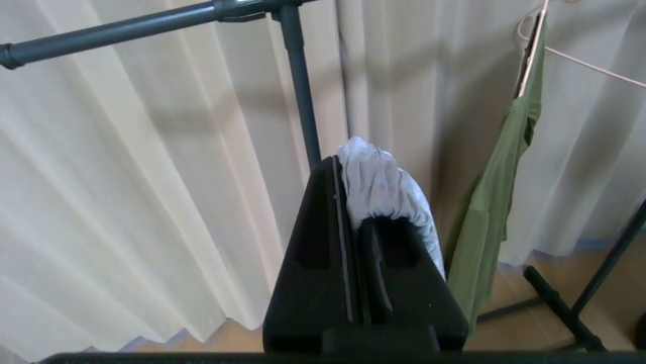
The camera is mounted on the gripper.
1. I want to know how far pixel 58,189 is from the camera.
roughly 27.3 inches
2. What's the depth of pixel 616,79 in this frame?
roughly 30.7 inches
3. Quick one: depth of pixel 216,66?
roughly 24.1 inches
4. What's the depth to pixel 564,205?
roughly 40.9 inches
5. Determine the distance from pixel 58,189 to pixel 502,317.
roughly 52.2 inches
